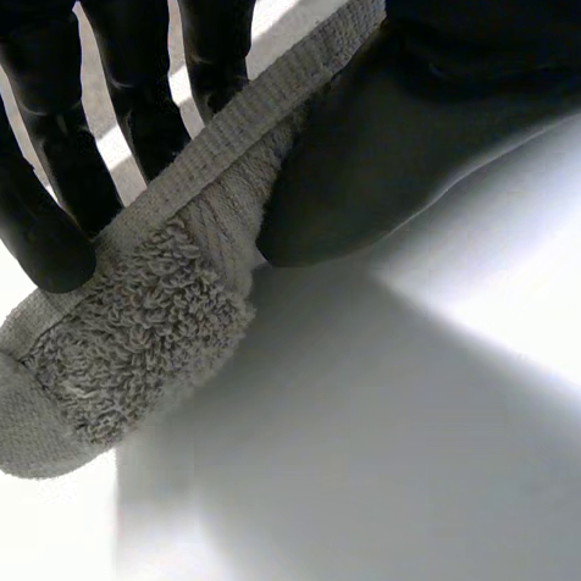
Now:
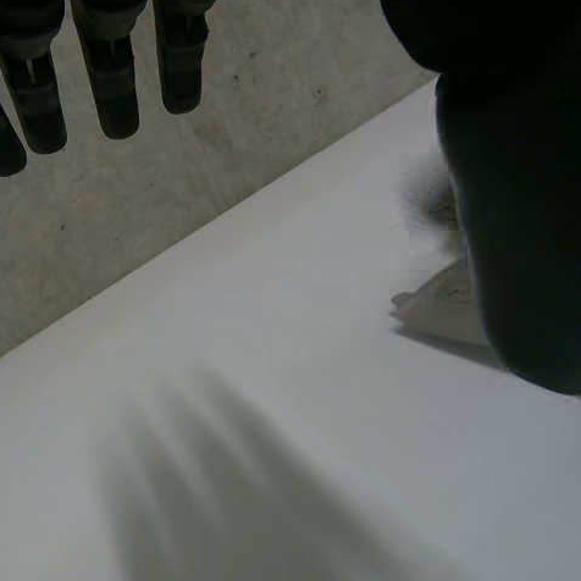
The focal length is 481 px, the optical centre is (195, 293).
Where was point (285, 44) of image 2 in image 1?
out of view
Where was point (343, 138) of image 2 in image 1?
out of view
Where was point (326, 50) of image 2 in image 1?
out of view
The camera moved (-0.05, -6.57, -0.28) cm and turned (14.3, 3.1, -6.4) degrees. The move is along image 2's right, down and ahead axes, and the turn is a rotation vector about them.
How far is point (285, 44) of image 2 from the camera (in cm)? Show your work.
Match in image 1: out of view, so can't triangulate
Estimated depth ≈ 67.0 cm
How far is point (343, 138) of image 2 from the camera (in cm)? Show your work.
Match in image 1: out of view, so can't triangulate
Estimated depth ≈ 72.0 cm
